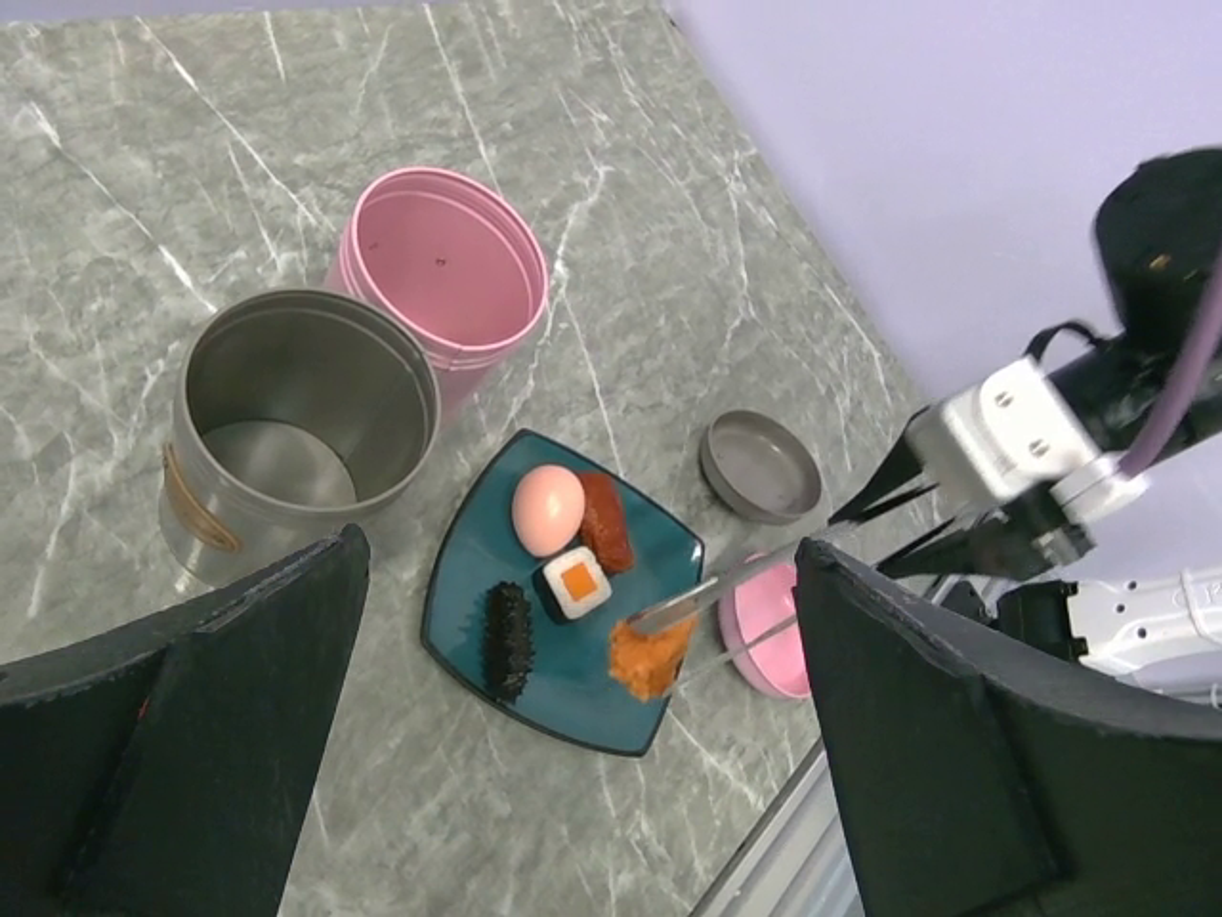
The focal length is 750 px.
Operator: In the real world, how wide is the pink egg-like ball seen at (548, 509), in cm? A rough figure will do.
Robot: Roughly 5 cm.
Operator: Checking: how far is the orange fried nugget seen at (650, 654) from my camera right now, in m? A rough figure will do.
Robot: Estimated at 0.38 m.
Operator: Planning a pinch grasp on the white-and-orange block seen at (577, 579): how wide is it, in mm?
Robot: 43 mm or so.
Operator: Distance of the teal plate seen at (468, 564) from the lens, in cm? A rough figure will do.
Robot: It's about 47 cm away.
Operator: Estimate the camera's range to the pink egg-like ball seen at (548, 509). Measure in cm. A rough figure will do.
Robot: Roughly 48 cm from the viewpoint.
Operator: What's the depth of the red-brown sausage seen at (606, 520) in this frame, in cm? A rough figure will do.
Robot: It's roughly 52 cm from the lens.
